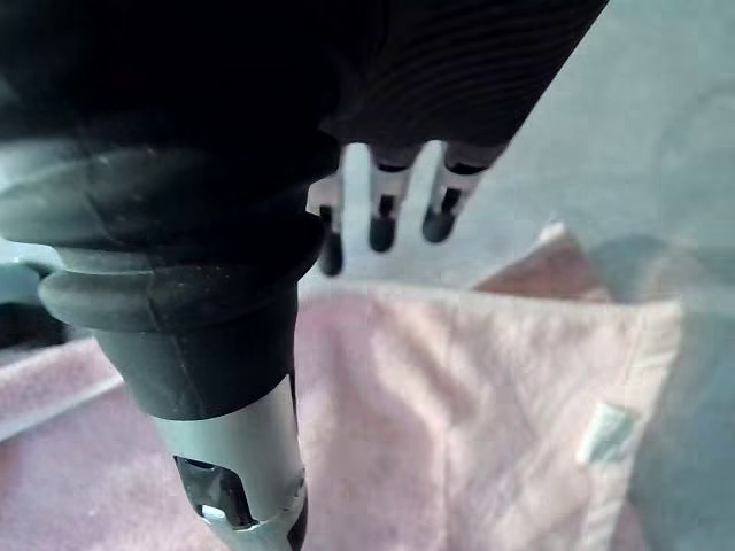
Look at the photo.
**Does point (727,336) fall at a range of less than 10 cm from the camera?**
No.

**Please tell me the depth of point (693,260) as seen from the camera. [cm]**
About 20.5 cm.

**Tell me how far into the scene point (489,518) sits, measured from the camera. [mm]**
About 227 mm.

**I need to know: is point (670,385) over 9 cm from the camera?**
Yes.

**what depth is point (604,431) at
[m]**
About 0.221 m.

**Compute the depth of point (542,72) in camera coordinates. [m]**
About 0.070 m.

